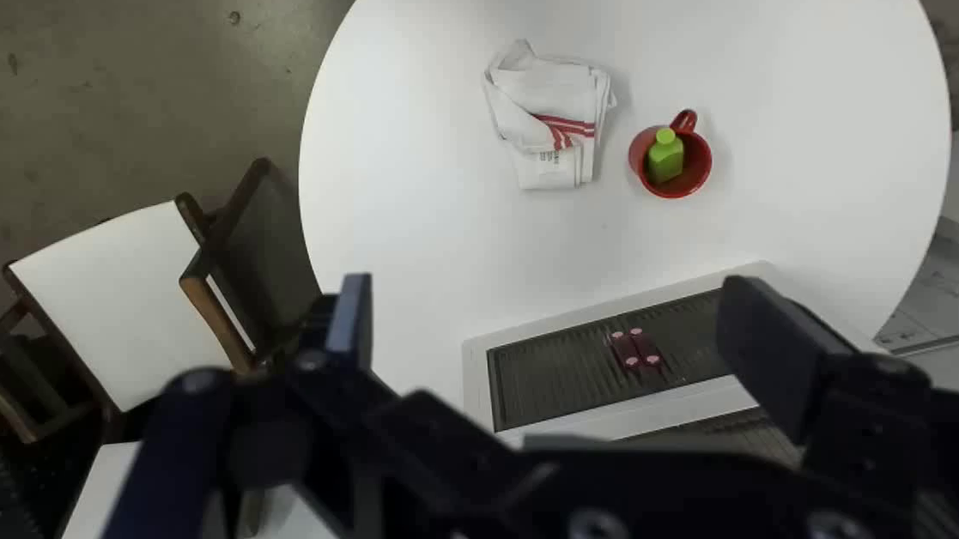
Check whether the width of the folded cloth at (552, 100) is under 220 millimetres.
yes
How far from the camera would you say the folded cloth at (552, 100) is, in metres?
0.865 metres
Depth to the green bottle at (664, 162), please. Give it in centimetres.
87.7 centimetres
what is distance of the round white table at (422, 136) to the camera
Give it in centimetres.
95.1 centimetres
